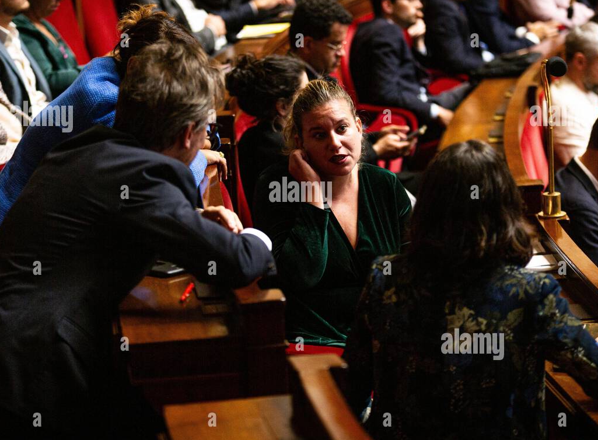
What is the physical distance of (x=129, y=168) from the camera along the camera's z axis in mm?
1273

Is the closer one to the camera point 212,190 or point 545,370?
point 545,370

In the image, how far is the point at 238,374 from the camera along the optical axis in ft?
4.37

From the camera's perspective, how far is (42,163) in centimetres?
136

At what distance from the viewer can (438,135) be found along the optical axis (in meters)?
4.04

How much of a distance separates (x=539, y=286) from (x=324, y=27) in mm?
1968

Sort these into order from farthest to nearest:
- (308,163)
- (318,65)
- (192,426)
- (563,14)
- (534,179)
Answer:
1. (563,14)
2. (318,65)
3. (534,179)
4. (308,163)
5. (192,426)

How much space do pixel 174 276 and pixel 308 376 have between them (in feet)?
1.50

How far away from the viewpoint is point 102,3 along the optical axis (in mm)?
3865

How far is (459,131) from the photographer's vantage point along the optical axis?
311cm

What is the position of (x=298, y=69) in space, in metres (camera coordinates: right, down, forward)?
(0.00, -0.42, 2.40)

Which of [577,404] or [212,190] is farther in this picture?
[212,190]

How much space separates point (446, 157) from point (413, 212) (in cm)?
10

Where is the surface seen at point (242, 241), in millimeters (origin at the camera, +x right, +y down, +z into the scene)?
(-86, 33, 1338)

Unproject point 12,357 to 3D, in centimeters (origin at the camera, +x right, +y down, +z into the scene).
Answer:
(-42, 20, 127)

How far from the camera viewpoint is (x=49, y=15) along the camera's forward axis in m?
3.36

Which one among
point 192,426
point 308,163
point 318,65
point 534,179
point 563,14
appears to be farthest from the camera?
point 563,14

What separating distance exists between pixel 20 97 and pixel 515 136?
165cm

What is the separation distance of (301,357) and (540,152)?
7.21 ft

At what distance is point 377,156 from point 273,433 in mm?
2052

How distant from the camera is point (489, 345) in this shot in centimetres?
123

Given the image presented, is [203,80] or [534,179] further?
[534,179]

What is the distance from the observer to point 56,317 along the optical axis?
50.4 inches
